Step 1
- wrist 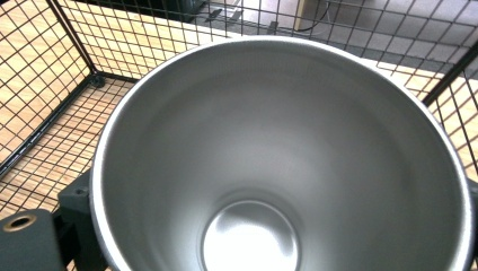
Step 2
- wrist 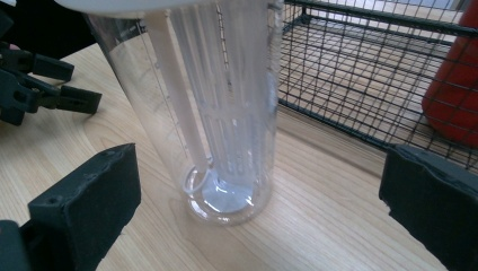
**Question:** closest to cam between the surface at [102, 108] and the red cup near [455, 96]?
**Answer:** red cup near [455, 96]

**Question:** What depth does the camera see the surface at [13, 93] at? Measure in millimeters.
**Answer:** 203

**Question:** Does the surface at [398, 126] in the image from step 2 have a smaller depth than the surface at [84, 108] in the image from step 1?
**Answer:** yep

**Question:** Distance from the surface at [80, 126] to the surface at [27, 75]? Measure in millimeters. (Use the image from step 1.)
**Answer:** 124

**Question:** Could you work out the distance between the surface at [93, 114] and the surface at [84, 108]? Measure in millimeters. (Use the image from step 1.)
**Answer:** 15

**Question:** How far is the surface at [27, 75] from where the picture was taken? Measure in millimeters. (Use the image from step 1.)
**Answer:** 294

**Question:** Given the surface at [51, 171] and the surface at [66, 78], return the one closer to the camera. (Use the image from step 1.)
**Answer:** surface at [51, 171]

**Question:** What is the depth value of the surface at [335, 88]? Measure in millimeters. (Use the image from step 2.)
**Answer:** 262

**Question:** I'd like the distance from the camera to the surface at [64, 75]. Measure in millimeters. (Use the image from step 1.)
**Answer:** 290

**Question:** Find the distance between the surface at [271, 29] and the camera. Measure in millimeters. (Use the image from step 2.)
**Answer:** 88

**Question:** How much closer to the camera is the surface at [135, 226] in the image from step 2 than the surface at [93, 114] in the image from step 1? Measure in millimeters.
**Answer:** 77

